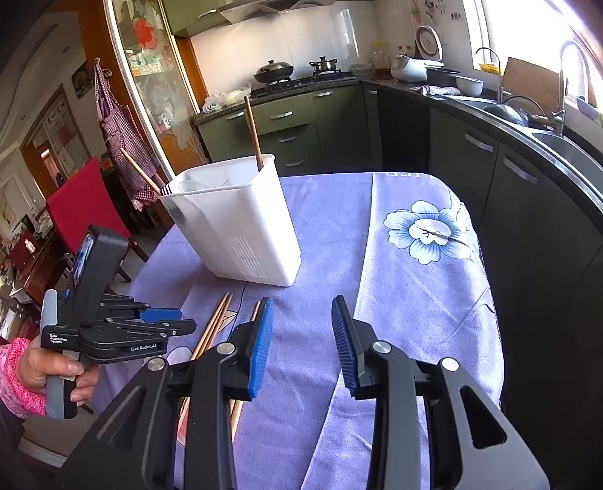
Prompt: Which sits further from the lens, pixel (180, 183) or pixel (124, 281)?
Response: pixel (124, 281)

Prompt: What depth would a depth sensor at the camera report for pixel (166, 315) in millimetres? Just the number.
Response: 245

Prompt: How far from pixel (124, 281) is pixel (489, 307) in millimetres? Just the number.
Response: 2221

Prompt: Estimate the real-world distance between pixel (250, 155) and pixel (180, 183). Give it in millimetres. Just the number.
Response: 1606

